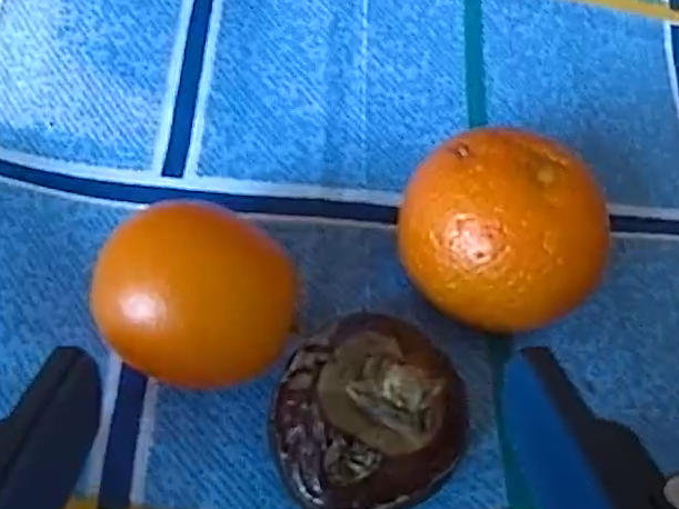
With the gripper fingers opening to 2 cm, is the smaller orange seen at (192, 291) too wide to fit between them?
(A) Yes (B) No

A

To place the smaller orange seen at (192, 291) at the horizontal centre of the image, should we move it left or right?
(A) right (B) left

A

